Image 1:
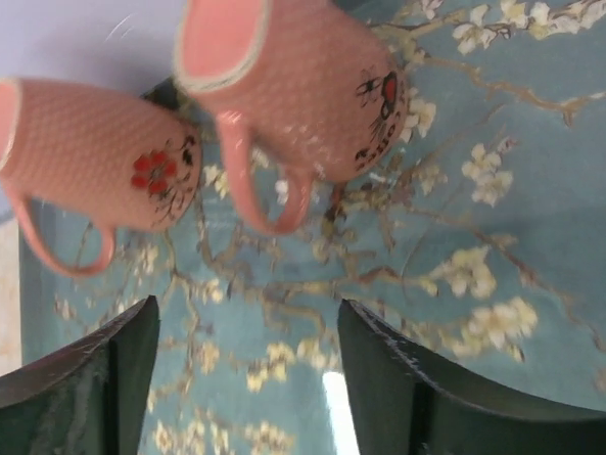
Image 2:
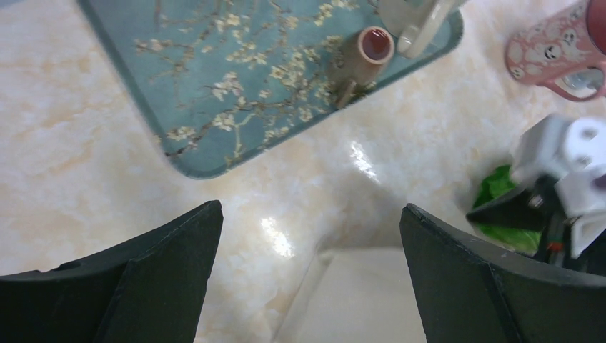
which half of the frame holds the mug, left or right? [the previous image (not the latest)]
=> left
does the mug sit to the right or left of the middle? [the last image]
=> right
